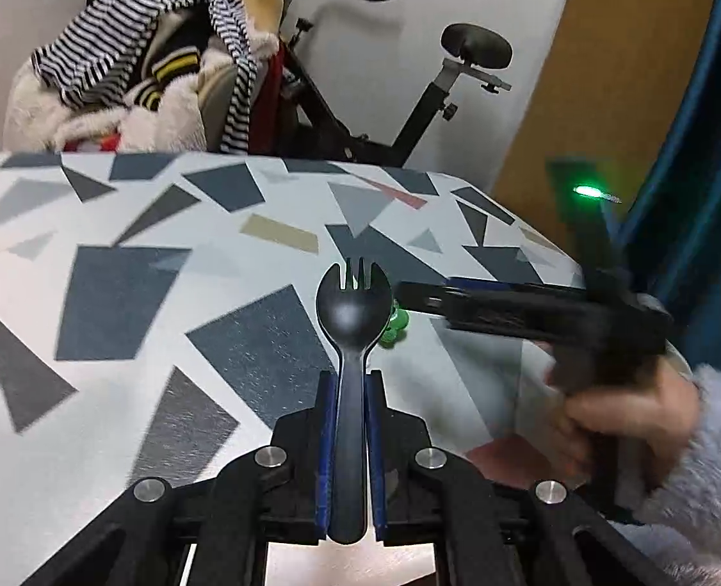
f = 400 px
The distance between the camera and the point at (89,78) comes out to 60.4 centimeters.
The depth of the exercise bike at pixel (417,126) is 105.8 centimeters.
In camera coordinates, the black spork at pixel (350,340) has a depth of 13.8 centimeters.
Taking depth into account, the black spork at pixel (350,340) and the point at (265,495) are 7.4 centimeters apart.
